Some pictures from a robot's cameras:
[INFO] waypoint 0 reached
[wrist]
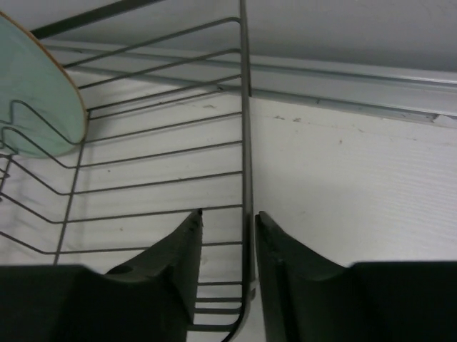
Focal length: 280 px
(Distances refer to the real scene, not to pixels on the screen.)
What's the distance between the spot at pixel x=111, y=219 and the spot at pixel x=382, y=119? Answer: 0.261 meters
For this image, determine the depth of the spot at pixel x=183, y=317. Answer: 0.090 meters
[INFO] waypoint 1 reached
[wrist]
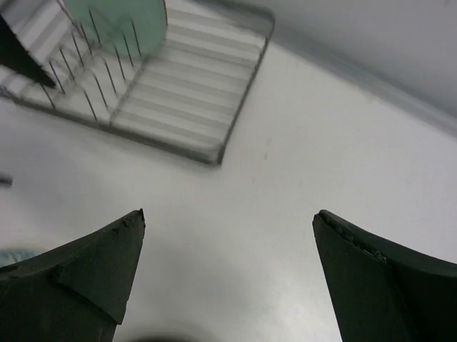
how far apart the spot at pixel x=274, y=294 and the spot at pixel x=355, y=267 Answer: 0.306 meters
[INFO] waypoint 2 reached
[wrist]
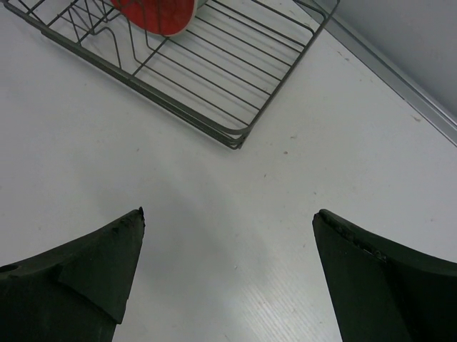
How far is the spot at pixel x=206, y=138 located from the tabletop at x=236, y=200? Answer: 0.100 meters
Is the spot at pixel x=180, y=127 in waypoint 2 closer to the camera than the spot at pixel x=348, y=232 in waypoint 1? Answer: no
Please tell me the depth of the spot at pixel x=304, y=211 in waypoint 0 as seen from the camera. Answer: 0.220 meters
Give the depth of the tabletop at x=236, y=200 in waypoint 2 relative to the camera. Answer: 0.380 meters
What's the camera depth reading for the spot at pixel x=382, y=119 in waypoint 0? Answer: 0.220 meters
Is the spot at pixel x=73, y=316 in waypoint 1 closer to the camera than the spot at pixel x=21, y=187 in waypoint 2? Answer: yes
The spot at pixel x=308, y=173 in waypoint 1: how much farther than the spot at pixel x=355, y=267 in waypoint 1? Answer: 0.344 meters
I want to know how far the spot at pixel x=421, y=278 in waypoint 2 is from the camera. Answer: 0.064 meters
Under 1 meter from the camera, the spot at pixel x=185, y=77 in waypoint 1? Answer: yes
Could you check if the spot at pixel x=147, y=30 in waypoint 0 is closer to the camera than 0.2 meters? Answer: no
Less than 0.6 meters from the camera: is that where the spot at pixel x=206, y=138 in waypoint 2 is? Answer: yes
